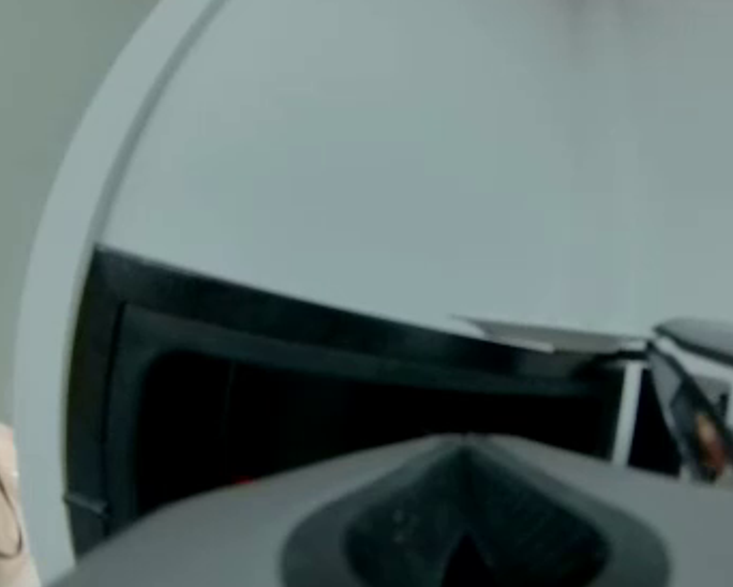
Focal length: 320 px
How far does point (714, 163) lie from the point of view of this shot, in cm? 37.5
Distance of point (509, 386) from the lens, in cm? 25.4
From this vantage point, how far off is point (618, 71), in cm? 61.0
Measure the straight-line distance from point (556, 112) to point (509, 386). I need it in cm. 94.8
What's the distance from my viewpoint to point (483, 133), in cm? 70.2
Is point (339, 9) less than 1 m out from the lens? yes
